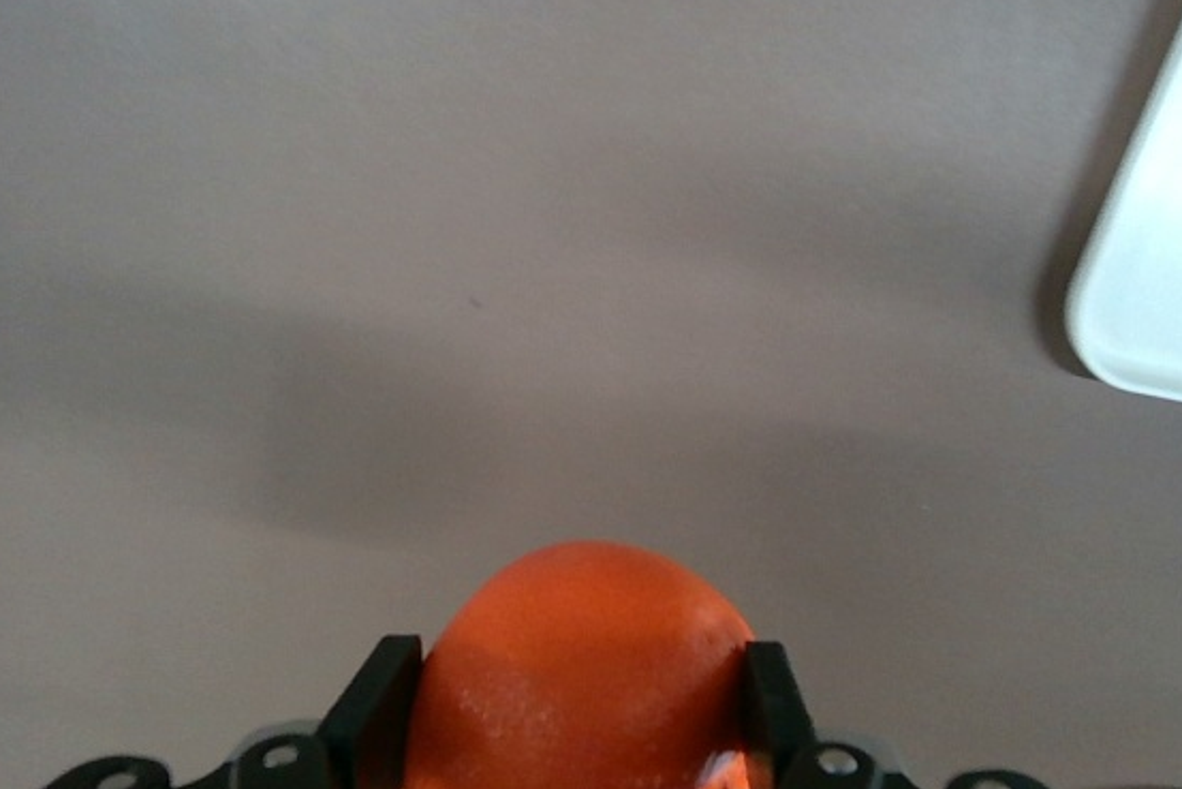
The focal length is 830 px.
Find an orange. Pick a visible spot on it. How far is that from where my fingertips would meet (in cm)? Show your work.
Where the fingertips would meet: pixel (580, 707), depth ~ 16.4 cm
Orange: pixel (576, 768), depth ~ 12.8 cm
Forward = object depth - fingertip depth = 12.8 - 16.4 = -3.6 cm
Right of the fingertips ~ 0.2 cm
Down from the fingertips ~ -0.4 cm
Distance = sqrt(forward**2 + right**2 + down**2) = sqrt((-3.6)**2 + 0.2**2 + (-0.4)**2) = 3.6 cm
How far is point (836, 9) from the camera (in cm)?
25.6
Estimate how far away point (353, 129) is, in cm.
26.2
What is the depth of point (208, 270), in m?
0.276
